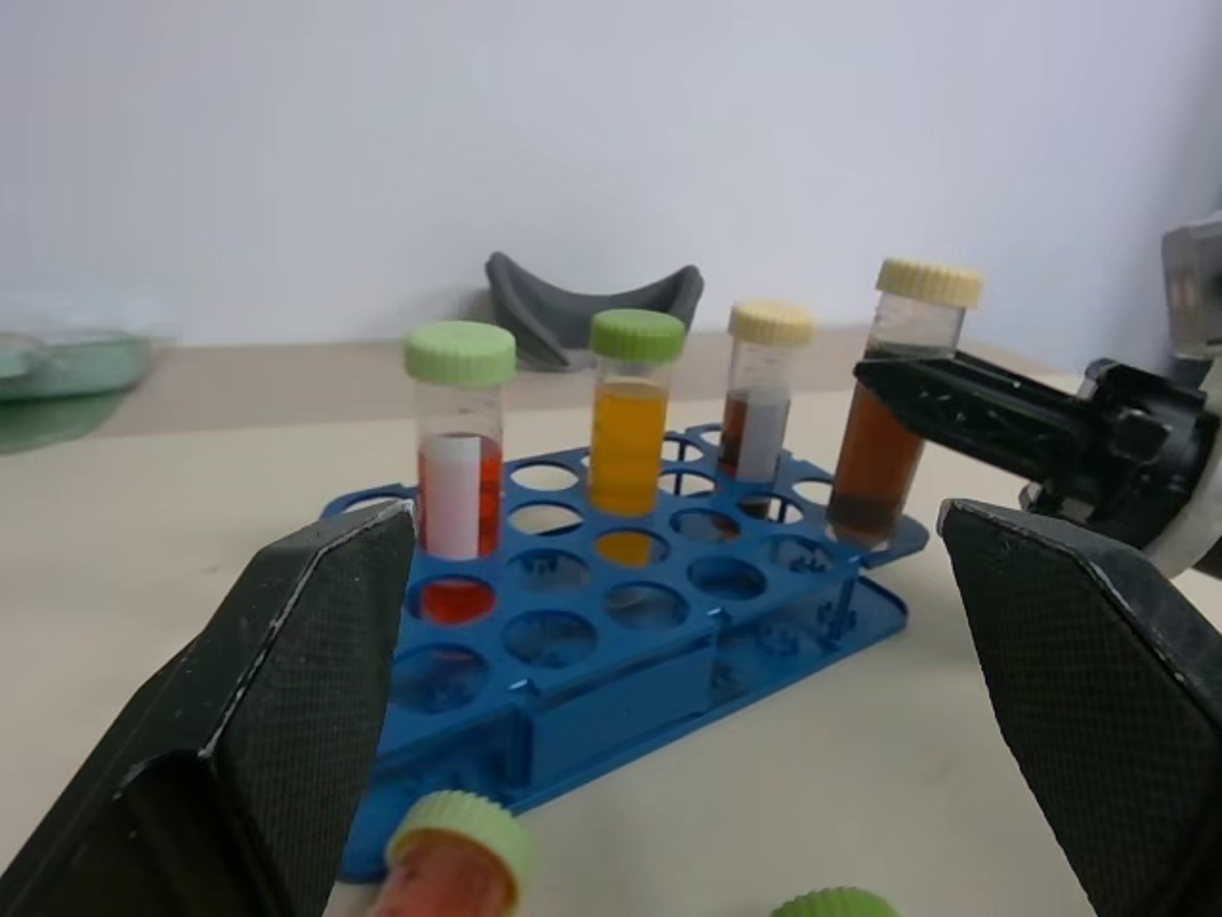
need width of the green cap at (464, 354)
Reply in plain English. Roughly 3.3 cm.
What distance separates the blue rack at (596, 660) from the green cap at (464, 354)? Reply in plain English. It comes to 9.5 cm.
